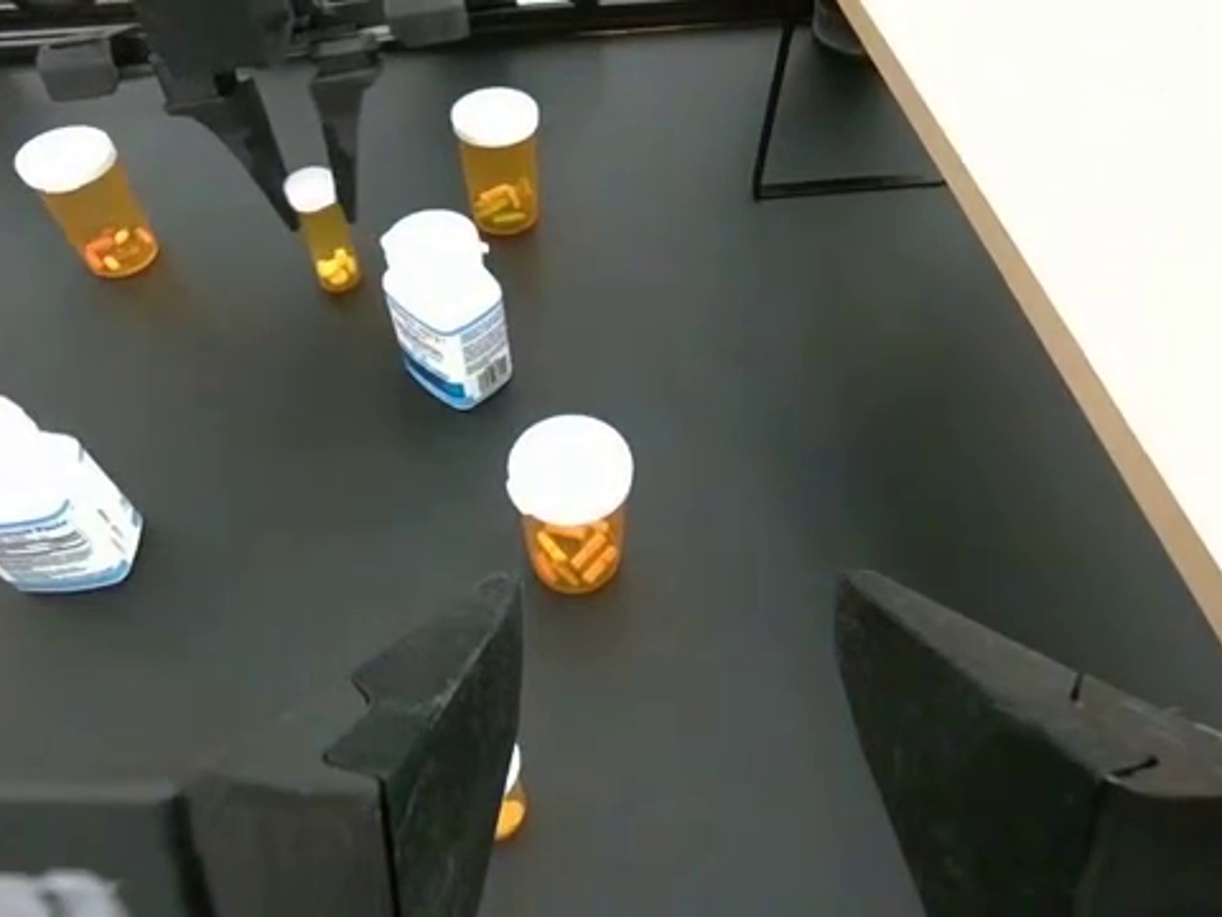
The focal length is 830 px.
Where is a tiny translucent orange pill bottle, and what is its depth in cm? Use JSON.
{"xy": [571, 467], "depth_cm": 29.6}
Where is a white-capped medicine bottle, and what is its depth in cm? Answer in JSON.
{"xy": [26, 505], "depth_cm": 29.6}
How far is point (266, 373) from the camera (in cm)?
41.2
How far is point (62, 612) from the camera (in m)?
0.336
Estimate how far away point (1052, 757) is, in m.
0.063
